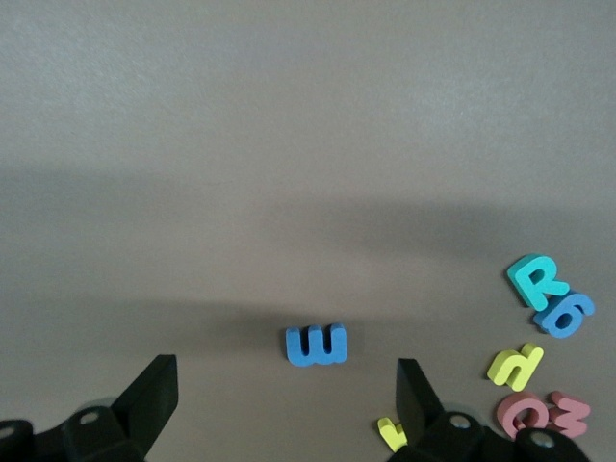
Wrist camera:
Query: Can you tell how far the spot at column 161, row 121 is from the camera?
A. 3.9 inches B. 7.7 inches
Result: B.
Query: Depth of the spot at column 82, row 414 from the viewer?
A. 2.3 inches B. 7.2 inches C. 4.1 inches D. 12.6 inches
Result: C.
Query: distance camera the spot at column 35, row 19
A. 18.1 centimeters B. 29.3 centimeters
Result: A.
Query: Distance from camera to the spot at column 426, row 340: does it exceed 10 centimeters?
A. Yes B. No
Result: A.
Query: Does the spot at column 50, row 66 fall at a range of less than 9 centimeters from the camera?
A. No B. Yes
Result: A.
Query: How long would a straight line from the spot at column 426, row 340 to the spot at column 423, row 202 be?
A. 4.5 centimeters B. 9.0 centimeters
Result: B.
